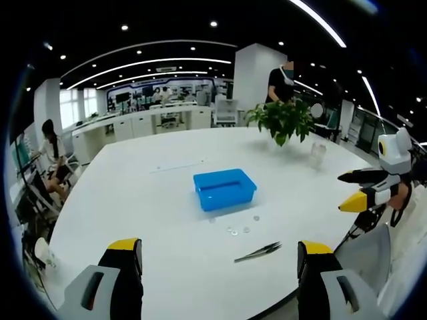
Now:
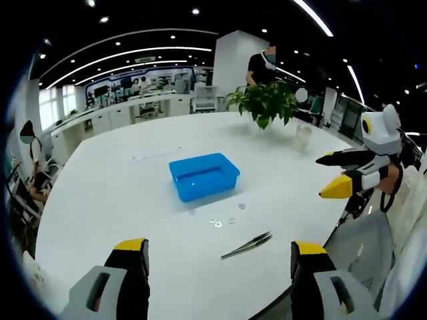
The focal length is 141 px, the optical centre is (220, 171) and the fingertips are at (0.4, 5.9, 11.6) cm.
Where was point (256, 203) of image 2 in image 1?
[271, 216]
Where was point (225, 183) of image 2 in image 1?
[242, 196]
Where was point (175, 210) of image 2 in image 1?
[196, 218]
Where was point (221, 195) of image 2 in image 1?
[238, 206]
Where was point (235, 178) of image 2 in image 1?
[252, 192]
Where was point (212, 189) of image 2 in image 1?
[231, 201]
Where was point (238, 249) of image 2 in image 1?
[250, 255]
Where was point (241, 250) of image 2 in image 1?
[253, 255]
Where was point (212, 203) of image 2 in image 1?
[230, 213]
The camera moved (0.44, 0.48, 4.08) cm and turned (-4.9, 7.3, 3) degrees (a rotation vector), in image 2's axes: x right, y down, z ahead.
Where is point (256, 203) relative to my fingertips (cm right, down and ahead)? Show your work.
Match in image 1: (271, 216)
Lens distortion: small
Without the rotation = (271, 216) rotated by (4.9, -7.3, -3) degrees = (252, 200)
Parallax in x = 252 − 256 = -4 px, too small to triangulate
Depth by eye ≈ 35.5 cm
Right of the camera ≈ 9.3 cm
Down from the camera ≈ 8.3 cm
From the fingertips = (right, down, depth) − fingertips = (9.3, 8.3, 35.5) − (0.4, 5.9, 11.6) = (8.9, 2.4, 23.9) cm
Between the fingers? no
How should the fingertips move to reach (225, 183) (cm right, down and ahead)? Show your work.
Match in image 1: (242, 196)
Lens distortion: small
Without the rotation = (242, 196) rotated by (4.9, -7.3, -3) degrees = (225, 183)
Parallax in x = 225 − 225 = 0 px, too small to triangulate
Depth by eye ≈ 36.9 cm
Right of the camera ≈ 1.1 cm
Down from the camera ≈ 3.1 cm
From the fingertips = (right, down, depth) − fingertips = (1.1, 3.1, 36.9) − (0.4, 5.9, 11.6) = (0.7, -2.8, 25.3) cm
Between the fingers? no
